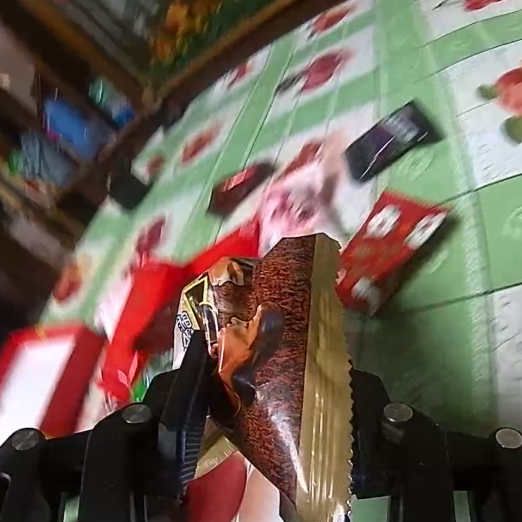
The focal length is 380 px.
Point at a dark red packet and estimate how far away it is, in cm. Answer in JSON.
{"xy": [242, 187], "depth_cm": 33.9}
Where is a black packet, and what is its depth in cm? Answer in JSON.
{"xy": [389, 139], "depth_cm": 21.7}
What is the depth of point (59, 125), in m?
1.601
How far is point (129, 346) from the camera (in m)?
0.252
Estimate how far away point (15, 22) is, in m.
1.287
